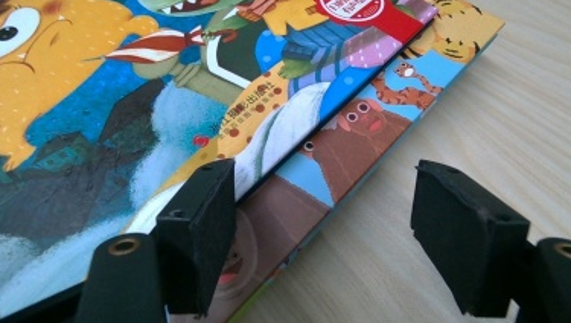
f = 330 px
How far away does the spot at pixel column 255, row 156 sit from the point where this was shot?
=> Measured from the camera, the spot at pixel column 255, row 156 is 9.9 cm away.
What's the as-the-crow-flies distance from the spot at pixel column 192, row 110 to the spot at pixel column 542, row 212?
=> The spot at pixel column 192, row 110 and the spot at pixel column 542, row 212 are 15.2 cm apart.
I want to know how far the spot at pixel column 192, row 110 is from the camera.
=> The spot at pixel column 192, row 110 has a depth from the camera of 10.7 cm.
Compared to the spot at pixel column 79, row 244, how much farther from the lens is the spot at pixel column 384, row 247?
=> The extra depth of the spot at pixel column 384, row 247 over the spot at pixel column 79, row 244 is 5.2 cm.
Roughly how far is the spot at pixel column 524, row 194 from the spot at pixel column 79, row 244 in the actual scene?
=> From the spot at pixel column 524, row 194 to the spot at pixel column 79, row 244 it is 17.2 cm.
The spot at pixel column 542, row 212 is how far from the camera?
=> In this image, the depth of the spot at pixel column 542, row 212 is roughly 14.2 cm.
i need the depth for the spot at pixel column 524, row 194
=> The picture puts the spot at pixel column 524, row 194 at a depth of 14.7 cm.
